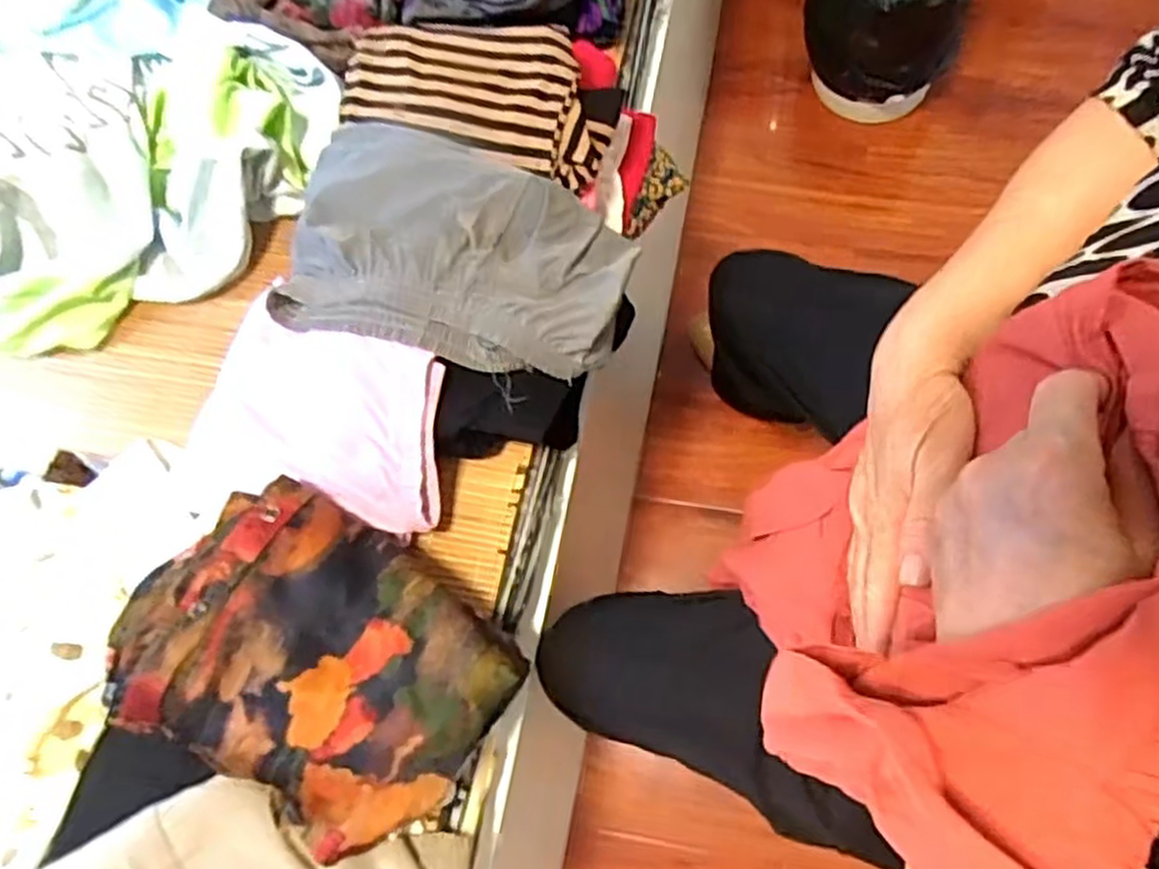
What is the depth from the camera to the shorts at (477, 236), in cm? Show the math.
Edge pixels: (301, 215), (624, 301)
True size across the view ≈ 28.8 cm
Size in the image = √((624 - 301)² + (301 - 215)²) = 334 px
Focal length ≈ 780 px
Depth = focal length · true size / size in the image = 780 · 28.8 / 334 = 67.3 cm
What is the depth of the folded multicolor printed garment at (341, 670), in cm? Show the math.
Edge pixels: (139, 583), (457, 783)
True size across the view ≈ 29.5 cm
Size in the image = √((457 - 139)² + (783 - 583)²) = 376 px
Depth = focal length · true size / size in the image = 780 · 29.5 / 376 = 61.2 cm
